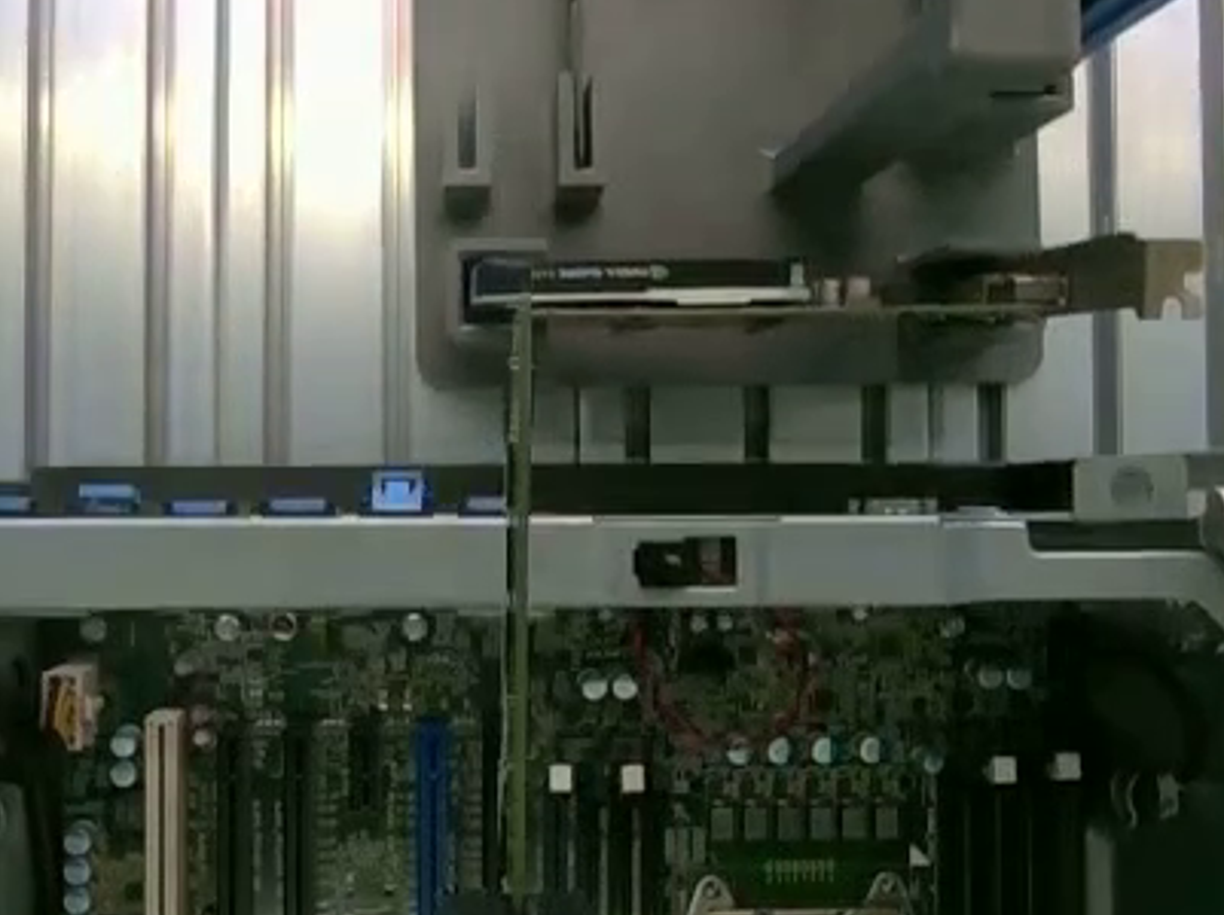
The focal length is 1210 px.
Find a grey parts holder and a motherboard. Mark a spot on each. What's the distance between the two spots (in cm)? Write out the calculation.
Grey parts holder: pixel (636, 53), depth ≈ 39.4 cm
Motherboard: pixel (773, 794), depth ≈ 37.7 cm
Gap in the image plane ≈ 24.3 cm
Depth gap = 39.4 - 37.7 = 1.7 cm
Distance = sqrt(gap in the image plane^2 + depth gap^2) = sqrt(24.3^2 + 1.7^2) = 24.4 cm
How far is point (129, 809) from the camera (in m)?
0.369
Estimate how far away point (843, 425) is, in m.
0.402
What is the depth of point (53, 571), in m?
0.226
